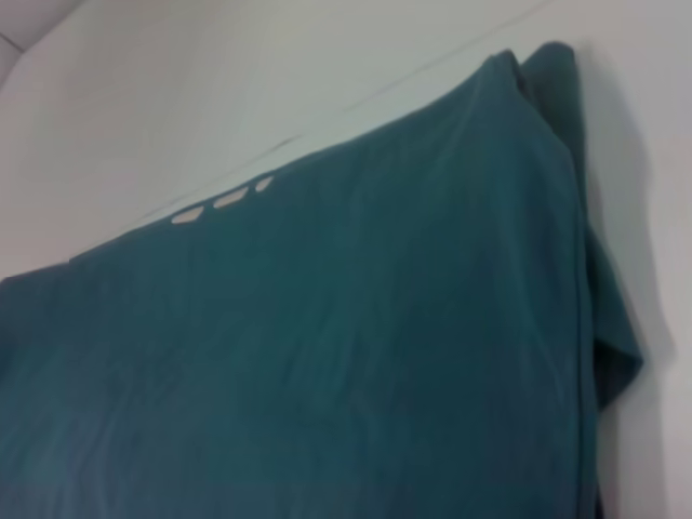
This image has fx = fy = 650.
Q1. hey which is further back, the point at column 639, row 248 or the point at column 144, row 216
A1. point at column 144, row 216

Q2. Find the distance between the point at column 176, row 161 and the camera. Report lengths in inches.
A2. 22

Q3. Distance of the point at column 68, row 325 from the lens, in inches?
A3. 20

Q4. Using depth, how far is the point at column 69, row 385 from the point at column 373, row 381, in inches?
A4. 11

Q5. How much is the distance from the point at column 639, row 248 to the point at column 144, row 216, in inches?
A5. 16

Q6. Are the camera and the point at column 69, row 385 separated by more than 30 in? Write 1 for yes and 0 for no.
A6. 0

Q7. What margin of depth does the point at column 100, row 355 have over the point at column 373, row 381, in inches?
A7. 7

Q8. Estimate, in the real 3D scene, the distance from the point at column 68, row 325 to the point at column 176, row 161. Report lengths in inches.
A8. 6

